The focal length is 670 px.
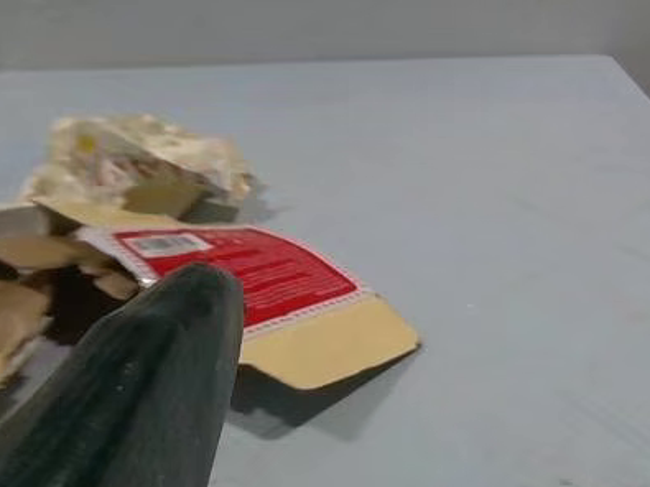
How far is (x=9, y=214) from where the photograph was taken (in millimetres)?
327

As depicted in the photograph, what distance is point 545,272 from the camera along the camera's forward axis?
12.47 inches

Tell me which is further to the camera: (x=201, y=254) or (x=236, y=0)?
(x=236, y=0)

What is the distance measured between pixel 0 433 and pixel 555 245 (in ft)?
1.030

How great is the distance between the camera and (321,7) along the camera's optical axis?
87.6 cm

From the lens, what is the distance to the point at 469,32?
2.779 feet

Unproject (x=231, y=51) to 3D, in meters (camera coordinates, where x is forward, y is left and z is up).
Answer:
(0.906, 0.122, 0.253)

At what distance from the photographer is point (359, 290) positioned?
11.54 inches

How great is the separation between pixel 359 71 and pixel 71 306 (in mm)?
624

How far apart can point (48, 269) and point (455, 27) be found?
0.694m

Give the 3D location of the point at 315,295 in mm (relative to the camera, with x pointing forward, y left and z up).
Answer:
(279, 4, -21)

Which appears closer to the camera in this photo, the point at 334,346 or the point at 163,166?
the point at 334,346

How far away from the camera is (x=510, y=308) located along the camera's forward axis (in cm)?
29.0

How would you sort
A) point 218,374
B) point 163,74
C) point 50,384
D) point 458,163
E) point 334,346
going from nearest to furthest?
point 50,384
point 218,374
point 334,346
point 458,163
point 163,74

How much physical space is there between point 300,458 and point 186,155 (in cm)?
21.3

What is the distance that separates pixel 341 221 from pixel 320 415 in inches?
6.52

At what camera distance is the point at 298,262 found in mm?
303

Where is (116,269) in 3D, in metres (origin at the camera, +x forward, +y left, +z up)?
(0.282, 0.084, -0.010)

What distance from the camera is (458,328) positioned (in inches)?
11.03

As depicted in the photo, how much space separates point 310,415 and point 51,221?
6.30 inches

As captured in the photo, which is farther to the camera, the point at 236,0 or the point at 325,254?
the point at 236,0

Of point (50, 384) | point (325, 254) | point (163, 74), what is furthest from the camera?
point (163, 74)

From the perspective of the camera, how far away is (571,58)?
0.819 meters
